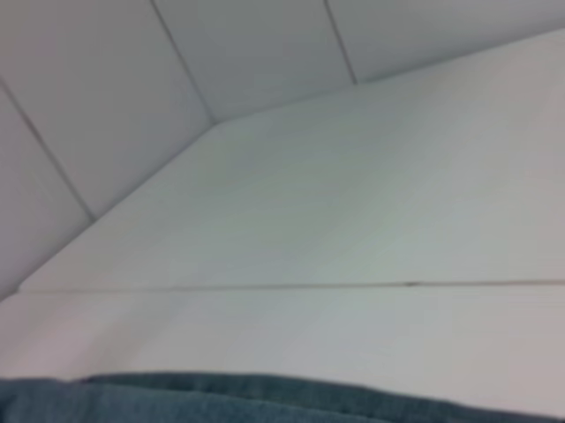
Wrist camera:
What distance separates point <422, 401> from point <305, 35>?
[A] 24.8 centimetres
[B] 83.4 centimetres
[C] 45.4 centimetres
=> [B]
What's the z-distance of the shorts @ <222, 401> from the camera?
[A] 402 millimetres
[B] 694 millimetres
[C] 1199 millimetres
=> [A]
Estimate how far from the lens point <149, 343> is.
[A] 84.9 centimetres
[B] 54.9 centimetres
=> [B]
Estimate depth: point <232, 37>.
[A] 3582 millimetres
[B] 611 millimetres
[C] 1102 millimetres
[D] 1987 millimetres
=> [C]
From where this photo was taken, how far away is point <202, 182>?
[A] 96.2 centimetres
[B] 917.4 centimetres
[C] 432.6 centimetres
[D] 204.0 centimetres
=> [A]
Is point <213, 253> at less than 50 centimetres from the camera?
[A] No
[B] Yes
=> [A]
